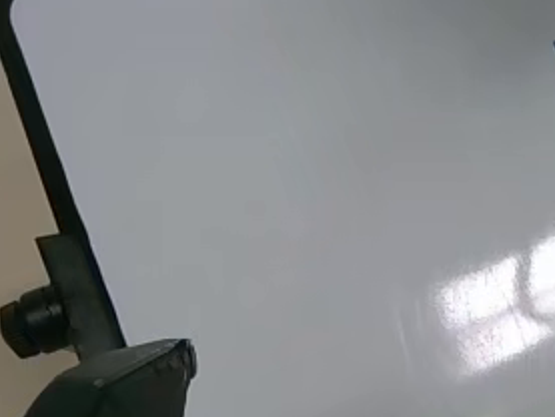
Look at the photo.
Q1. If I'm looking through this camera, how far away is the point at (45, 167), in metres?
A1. Around 0.189m.

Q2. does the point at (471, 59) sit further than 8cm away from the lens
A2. Yes.

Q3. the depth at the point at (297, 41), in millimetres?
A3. Around 199mm.

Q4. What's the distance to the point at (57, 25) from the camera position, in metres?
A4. Around 0.204m.

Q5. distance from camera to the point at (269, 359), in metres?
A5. Around 0.169m.

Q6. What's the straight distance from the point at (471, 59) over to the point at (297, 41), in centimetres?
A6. Around 4.3cm.

